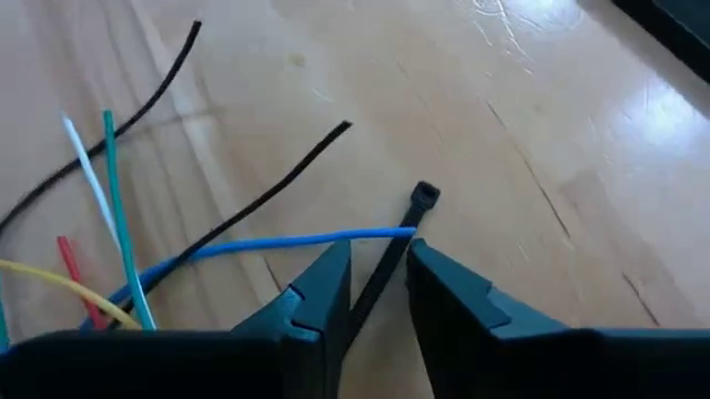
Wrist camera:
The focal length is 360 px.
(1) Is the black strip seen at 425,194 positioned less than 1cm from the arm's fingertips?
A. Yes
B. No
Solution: B.
